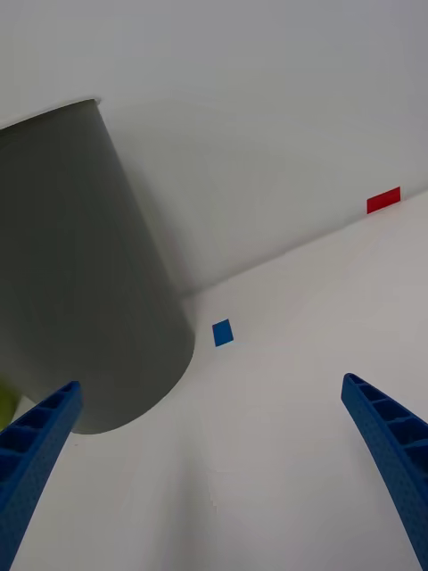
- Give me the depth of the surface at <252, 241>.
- 16.9 inches
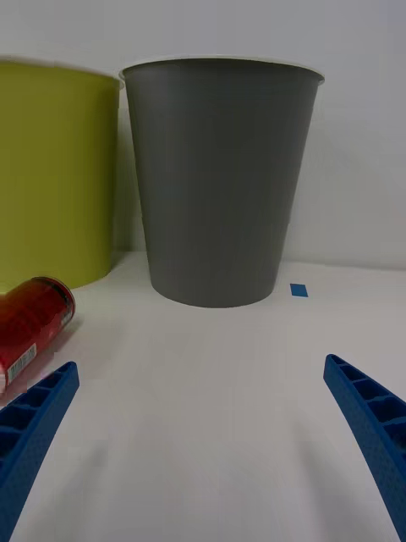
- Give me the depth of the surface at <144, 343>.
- 11.5 inches
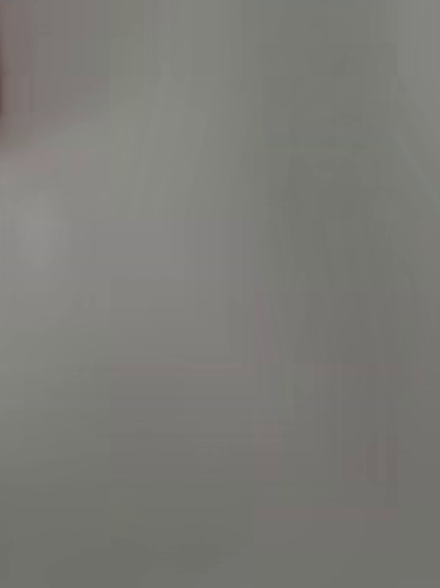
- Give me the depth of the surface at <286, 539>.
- 7.6 inches
